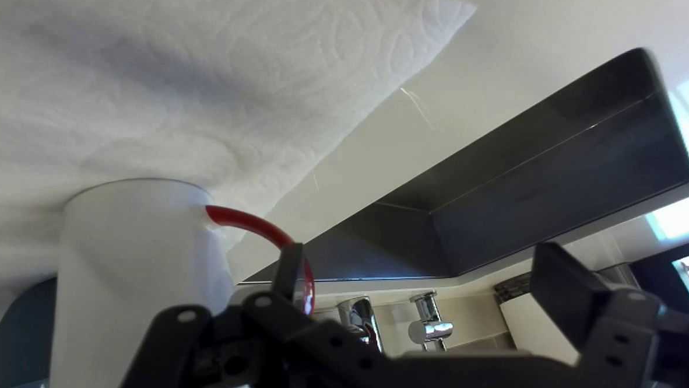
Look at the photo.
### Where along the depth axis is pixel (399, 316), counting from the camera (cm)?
76.8 centimetres

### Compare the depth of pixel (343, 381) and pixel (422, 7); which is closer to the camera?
pixel (343, 381)

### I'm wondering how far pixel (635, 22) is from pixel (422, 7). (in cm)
11.0 centimetres

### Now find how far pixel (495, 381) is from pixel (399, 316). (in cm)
70.8 centimetres

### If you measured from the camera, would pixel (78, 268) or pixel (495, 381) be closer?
pixel (495, 381)

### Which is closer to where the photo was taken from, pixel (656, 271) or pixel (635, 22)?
pixel (635, 22)

